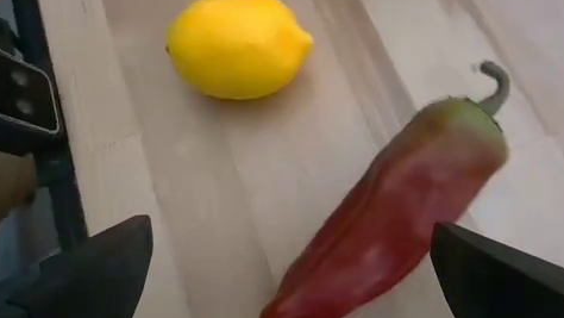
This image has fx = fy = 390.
What's the depth to the red chilli seen at (389,219)? Use centimeters. No need to be exact. Spell it out. Fifteen centimetres.
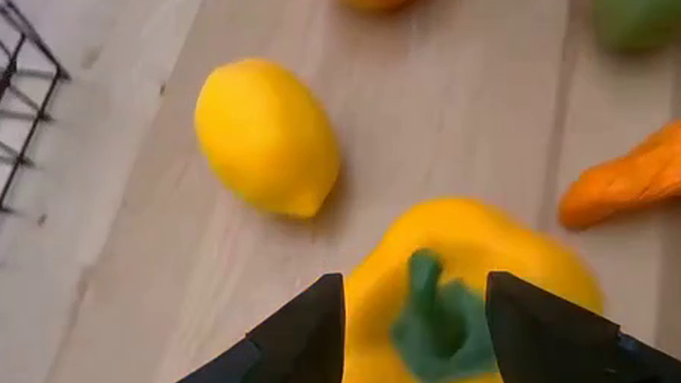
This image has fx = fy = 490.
What's the depth to the small yellow lemon seen at (267,138)? Use centimeters. No need to be exact. Spell it out. Eighteen centimetres.
